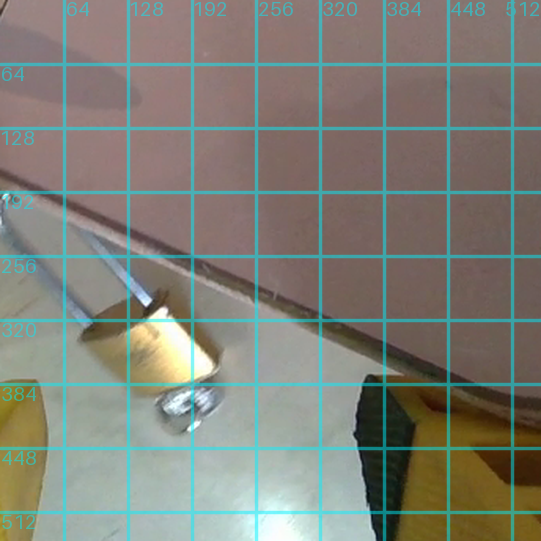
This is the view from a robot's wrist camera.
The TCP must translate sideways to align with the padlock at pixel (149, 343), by 15mm left.
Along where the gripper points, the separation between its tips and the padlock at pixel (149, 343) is 78mm.
